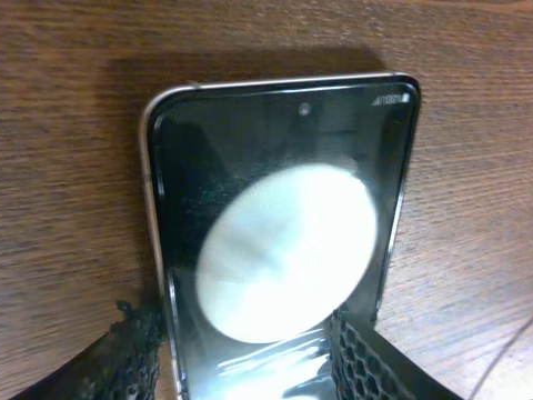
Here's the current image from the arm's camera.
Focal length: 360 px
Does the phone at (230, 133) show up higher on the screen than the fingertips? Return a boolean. true
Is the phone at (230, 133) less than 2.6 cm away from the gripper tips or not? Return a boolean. false
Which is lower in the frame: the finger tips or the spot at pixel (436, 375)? the spot at pixel (436, 375)
